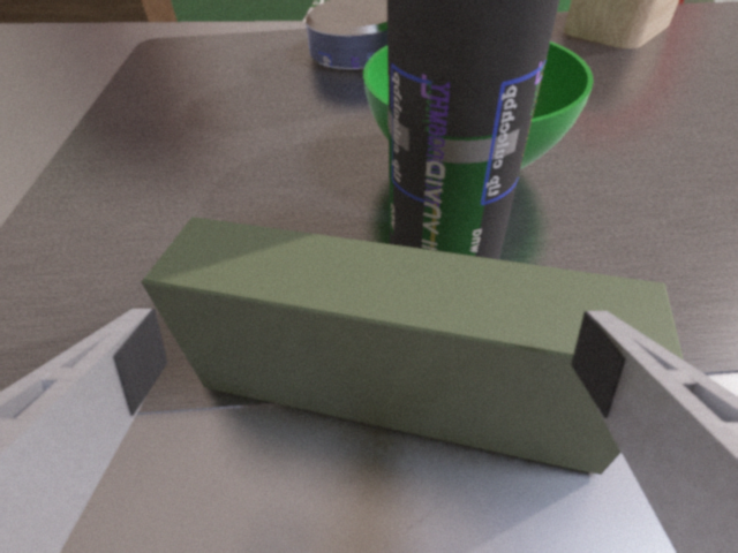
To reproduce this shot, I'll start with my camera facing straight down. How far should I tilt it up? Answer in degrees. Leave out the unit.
43
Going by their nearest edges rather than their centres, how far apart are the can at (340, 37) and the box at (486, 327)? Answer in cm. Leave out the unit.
26.6
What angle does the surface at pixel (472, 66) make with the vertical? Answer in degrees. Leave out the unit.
0
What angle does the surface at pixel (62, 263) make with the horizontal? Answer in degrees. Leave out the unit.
0
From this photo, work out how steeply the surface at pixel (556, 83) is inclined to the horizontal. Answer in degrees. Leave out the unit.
71
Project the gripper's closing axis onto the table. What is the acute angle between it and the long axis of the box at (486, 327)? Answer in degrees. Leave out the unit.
14
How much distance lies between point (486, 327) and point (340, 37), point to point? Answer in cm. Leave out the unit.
32.3
